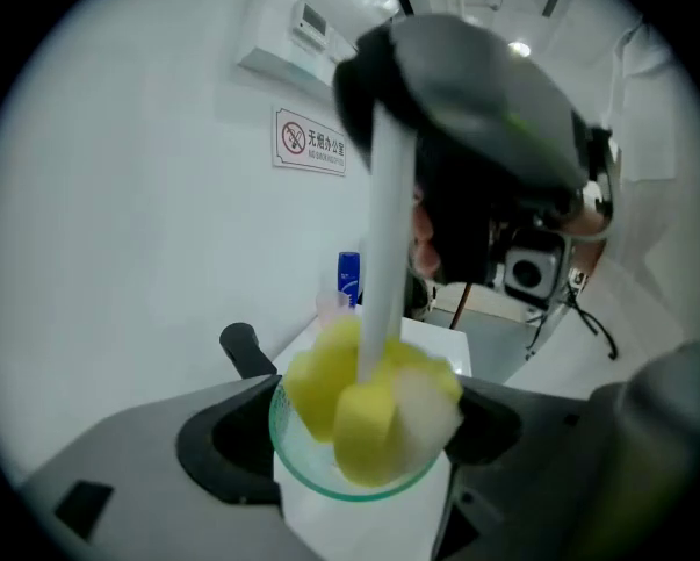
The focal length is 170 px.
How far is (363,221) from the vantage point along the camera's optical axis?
0.639m

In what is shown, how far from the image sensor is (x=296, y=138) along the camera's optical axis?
289 mm

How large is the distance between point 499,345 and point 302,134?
2.050 meters

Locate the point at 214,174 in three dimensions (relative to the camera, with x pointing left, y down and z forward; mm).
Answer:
(189, -148, 188)

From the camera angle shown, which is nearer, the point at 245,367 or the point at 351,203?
the point at 245,367

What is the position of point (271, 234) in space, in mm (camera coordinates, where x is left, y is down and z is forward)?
(147, -87, 306)

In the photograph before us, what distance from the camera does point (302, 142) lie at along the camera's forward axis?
1.000 feet

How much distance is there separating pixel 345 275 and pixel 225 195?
0.301 metres

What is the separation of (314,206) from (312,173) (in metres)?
0.075

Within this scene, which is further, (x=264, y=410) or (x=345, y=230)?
(x=345, y=230)

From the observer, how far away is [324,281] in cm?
49.2

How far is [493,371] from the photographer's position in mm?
1070

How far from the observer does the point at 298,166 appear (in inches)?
12.53

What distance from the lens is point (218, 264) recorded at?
229 mm

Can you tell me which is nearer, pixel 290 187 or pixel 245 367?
pixel 245 367

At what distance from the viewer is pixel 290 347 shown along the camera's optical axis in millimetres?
368

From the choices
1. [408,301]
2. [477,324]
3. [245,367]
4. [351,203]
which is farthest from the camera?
[477,324]

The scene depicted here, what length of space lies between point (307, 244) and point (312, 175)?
0.520 ft

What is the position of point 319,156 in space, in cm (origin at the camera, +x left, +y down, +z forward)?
(7.2, -29.2, 36.1)

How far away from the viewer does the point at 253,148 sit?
0.225 meters

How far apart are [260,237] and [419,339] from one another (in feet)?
1.392

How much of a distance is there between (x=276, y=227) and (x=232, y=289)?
141 mm

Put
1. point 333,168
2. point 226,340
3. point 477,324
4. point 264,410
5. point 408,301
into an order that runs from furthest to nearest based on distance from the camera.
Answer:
point 477,324 > point 408,301 > point 333,168 > point 226,340 > point 264,410
